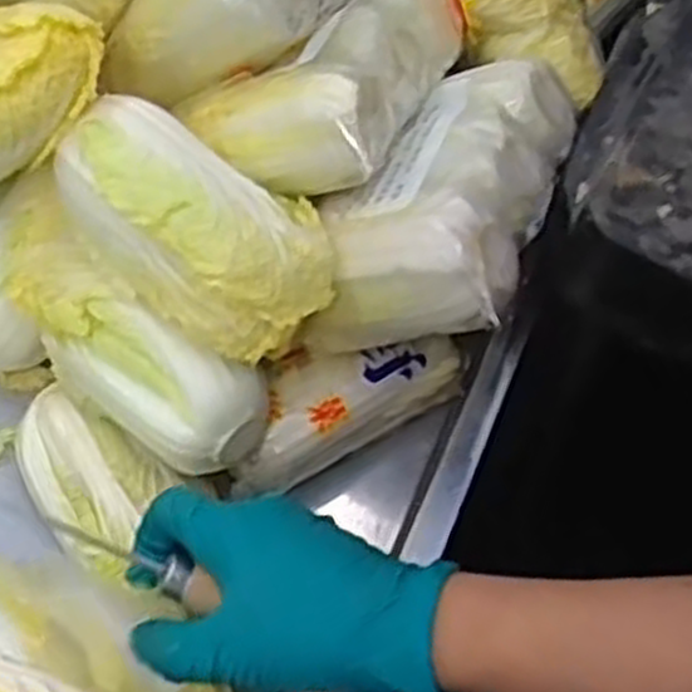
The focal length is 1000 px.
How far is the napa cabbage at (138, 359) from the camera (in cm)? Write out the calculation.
Endpoints: (6, 274), (258, 446)
Physical span ≈ 14.8 cm
Span in the image = √((258 - 6)² + (446 - 274)²) = 305 px
Depth = focal length · physical span / span in the image = 1000 · 14.8 / 305 = 48.5 cm
